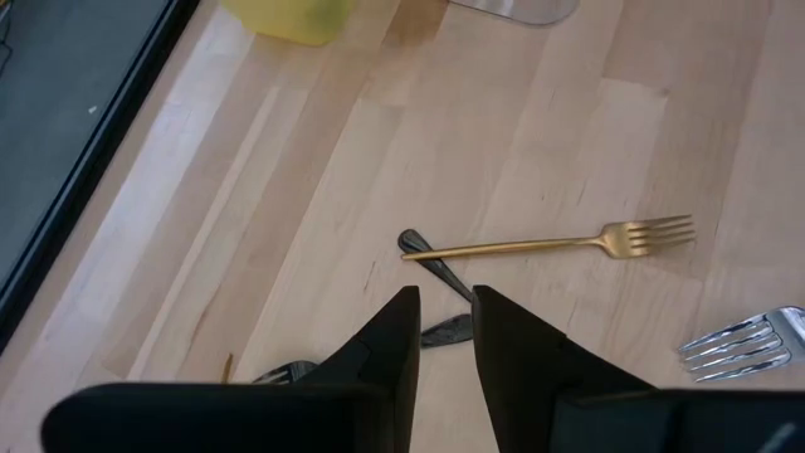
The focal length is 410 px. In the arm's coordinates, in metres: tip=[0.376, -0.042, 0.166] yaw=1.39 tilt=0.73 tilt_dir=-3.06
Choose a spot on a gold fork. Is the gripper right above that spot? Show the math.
Gold fork: at (630, 239)
Spot straight below the gripper: (482, 347)
Gap right in the image ≈ 0.100 m
Gap up in the image ≈ 0.065 m
Image right, in the arm's axes = (cos(yaw), sin(yaw)) = (cos(1.39), sin(1.39)) = (0.180, 0.984)
Image up, in the arm's axes = (-sin(yaw), cos(yaw)) = (-0.984, 0.180)
Move = gap right · image right + gap up · image up = 0.100 · (0.180, 0.984) + 0.065 · (-0.984, 0.180) = (-0.046, 0.110) m
Target = tip + move = (0.376, -0.042) + (-0.046, 0.110) = (0.330, 0.068) m
Length of the move = √((-0.046)² + 0.110²) = 0.119 m
Lined up (within 0.02 m)? 0.119 ≥ 0.02, so no
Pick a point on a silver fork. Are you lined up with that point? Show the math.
Silver fork: at (770, 335)
Spot straight below the gripper: (482, 347)
Gap right in the image ≈ 0.151 m
Gap up in the image ≈ 0.001 m
Image right, in the arm's axes = (cos(yaw), sin(yaw)) = (cos(1.39), sin(1.39)) = (0.180, 0.984)
Image up, in the arm's axes = (-sin(yaw), cos(yaw)) = (-0.984, 0.180)
Move = gap right · image right + gap up · image up = 0.151 · (0.180, 0.984) + 0.001 · (-0.984, 0.180) = (0.026, 0.149) m
Target = tip + move = (0.376, -0.042) + (0.026, 0.149) = (0.402, 0.107) m
Length of the move = √(0.026² + 0.149²) = 0.151 m
Lined up (within 0.02 m)? 0.151 ≥ 0.02, so no
